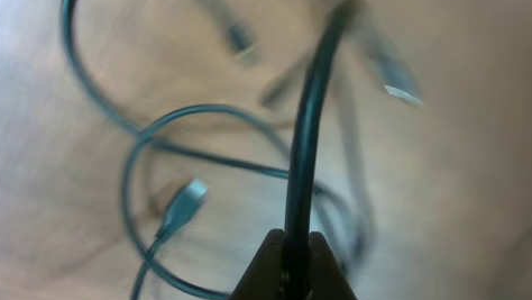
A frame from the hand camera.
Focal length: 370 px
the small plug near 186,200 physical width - 2.4 cm
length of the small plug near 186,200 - 5.7 cm
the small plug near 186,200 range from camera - 30.5 cm
